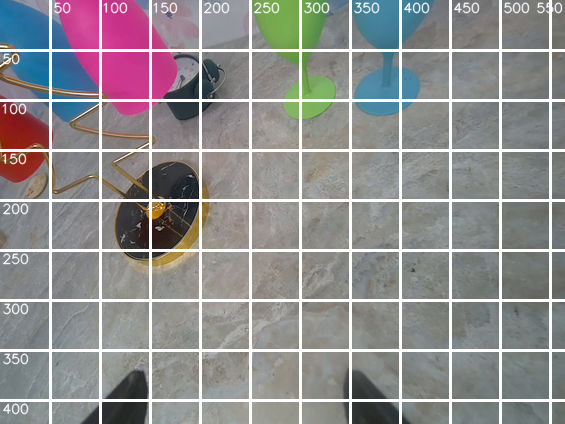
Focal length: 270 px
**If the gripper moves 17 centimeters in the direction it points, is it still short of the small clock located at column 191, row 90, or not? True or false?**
true

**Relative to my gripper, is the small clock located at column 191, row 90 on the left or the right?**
left

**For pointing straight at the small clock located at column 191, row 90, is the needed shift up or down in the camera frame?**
up

